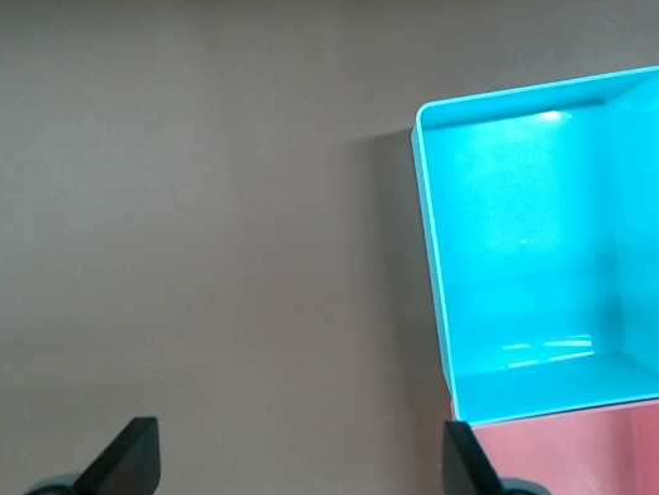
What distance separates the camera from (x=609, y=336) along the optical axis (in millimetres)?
564

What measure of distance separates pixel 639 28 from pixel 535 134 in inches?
6.28

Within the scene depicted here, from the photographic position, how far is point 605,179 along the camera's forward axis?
0.545 m

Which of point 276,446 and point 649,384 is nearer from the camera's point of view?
point 649,384

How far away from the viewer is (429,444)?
584 millimetres

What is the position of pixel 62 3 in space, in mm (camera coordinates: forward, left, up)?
(539, 295, 269)

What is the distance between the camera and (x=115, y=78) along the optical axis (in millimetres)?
546

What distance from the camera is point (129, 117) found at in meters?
0.550

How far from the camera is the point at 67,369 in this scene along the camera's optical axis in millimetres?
583

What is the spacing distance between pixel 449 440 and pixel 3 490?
27.01 inches

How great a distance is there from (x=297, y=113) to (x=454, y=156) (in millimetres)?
182

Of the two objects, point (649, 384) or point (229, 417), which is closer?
point (649, 384)

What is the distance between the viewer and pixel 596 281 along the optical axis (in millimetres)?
557

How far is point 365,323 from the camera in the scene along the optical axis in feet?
1.869

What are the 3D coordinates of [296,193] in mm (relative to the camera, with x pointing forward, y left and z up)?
(555, 38, 61)

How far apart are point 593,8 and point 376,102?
25.8 centimetres

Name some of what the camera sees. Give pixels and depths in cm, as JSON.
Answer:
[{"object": "pink bin", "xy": [585, 455], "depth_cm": 58.0}, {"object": "blue bin", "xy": [431, 255], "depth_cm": 49.8}]

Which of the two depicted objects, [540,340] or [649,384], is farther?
[540,340]
